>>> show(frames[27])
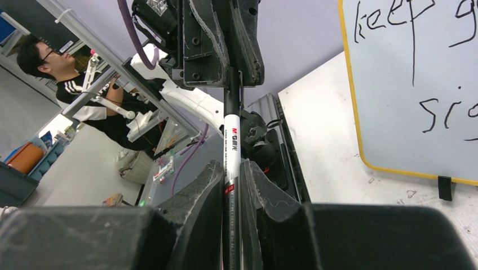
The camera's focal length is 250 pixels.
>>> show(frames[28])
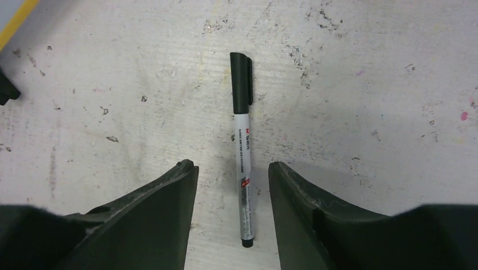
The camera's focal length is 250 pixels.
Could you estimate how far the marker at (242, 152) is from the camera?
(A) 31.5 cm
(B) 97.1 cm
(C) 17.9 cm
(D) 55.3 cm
C
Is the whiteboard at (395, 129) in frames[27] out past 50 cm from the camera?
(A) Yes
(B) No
B
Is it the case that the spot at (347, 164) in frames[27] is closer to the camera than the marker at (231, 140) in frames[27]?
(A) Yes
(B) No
B
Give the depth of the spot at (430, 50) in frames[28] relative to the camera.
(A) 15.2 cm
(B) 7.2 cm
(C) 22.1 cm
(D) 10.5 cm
A
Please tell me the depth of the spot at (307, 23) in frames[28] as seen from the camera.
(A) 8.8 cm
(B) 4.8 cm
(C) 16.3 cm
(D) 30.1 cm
C
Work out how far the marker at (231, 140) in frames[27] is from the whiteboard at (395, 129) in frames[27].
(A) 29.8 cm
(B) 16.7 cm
A
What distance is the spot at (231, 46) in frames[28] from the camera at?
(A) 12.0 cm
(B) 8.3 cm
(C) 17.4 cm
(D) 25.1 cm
C
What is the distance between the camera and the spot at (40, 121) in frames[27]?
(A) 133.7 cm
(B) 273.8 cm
B
